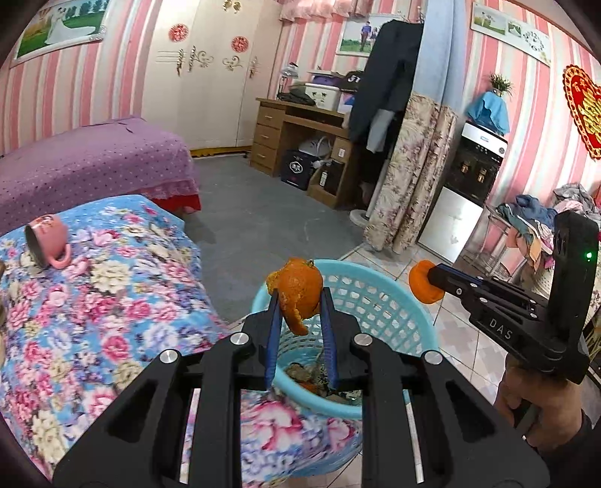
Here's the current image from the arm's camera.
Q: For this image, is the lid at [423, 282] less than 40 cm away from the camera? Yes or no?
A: Yes
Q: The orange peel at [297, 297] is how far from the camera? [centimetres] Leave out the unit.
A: 10.9
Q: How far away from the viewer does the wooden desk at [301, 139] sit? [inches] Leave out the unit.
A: 80.9
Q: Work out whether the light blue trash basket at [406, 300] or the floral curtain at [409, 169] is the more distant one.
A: floral curtain
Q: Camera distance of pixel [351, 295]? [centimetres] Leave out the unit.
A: 38.8
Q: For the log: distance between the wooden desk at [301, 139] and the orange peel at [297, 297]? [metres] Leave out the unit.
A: 2.174
